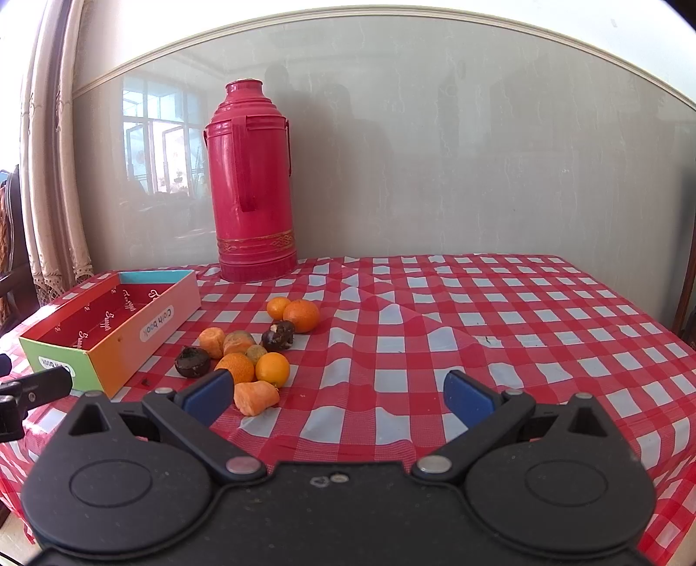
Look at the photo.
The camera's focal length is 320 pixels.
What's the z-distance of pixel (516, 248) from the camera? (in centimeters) 64.9 cm
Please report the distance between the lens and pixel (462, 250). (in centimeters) 66.3 cm
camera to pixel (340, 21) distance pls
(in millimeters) 498 mm
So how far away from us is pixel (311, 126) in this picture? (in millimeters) 595 mm
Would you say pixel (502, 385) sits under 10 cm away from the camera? No
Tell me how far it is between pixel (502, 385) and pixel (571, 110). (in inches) 27.1 in
